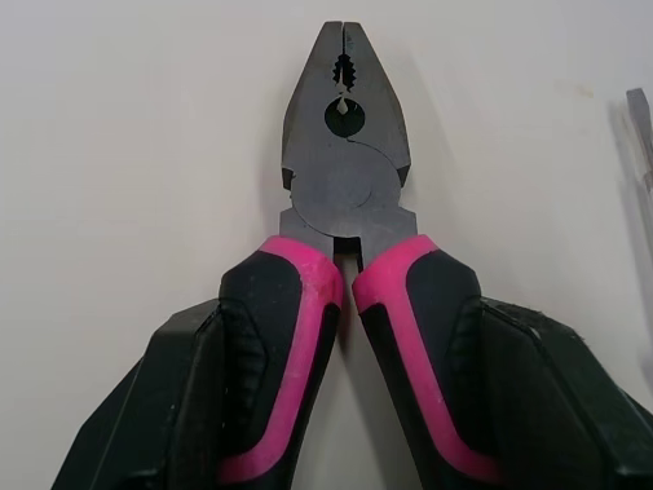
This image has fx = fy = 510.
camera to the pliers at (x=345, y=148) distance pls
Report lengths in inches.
4.0 inches.
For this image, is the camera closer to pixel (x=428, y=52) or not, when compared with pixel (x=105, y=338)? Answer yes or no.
no
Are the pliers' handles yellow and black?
No, they're pink and black.
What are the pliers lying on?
A plain white surface.
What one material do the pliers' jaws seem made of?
Metal
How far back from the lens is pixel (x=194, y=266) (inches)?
4.4 inches or so.
